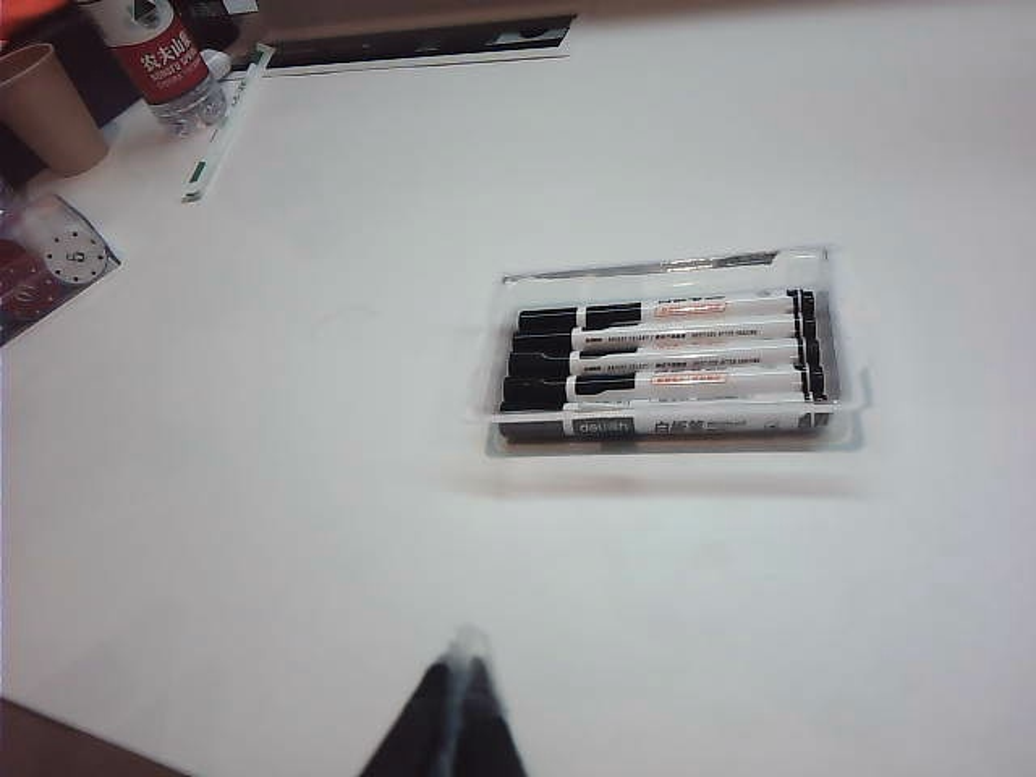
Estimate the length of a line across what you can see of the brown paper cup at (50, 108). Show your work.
Actual size ~ 6.2 cm
Edges: (14, 130), (78, 93)
Size in the image = sqrt((78 - 14)**2 + (130 - 93)**2) = 74 px
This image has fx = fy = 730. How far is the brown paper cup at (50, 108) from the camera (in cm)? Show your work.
Distance from the camera = focal length * actual size / size in the image = 730 * 6.2 / 74 = 61.2 cm
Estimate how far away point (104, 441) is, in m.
0.425
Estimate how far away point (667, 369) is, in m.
0.342
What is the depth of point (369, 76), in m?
0.663
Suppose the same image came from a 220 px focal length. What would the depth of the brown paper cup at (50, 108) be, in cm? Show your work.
Distance from the camera = focal length * actual size / size in the image = 220 * 6.2 / 74 = 18.4 cm
